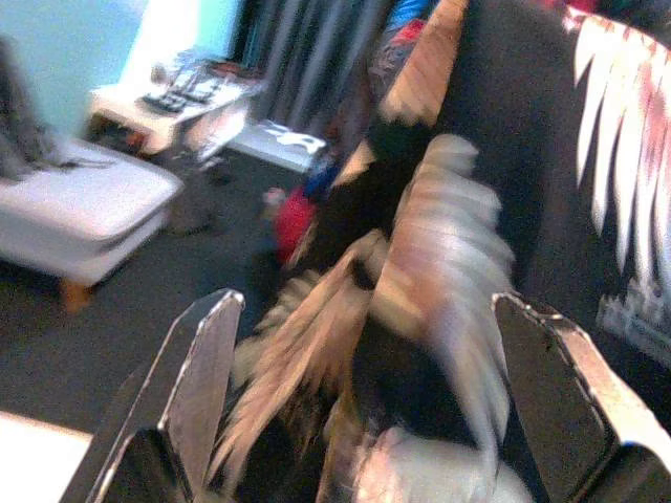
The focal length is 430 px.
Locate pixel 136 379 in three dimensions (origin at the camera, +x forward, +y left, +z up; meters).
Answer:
(0.072, 0.035, -0.023)

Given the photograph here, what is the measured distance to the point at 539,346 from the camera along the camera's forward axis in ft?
0.285

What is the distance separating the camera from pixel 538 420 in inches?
3.42

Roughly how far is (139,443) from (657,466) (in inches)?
3.05

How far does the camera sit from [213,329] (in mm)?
90

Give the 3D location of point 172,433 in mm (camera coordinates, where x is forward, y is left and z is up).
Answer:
(67, 27, -30)

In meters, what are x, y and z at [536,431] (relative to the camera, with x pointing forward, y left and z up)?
(0.087, -0.042, -0.038)

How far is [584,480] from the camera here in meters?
0.070

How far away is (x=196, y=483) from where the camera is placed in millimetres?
72

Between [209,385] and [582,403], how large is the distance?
69 mm

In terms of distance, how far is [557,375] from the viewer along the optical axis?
0.079m

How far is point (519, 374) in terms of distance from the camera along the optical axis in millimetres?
97

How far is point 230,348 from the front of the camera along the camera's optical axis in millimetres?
103

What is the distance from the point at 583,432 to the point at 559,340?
0.056ft

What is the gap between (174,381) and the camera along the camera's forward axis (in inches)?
2.82
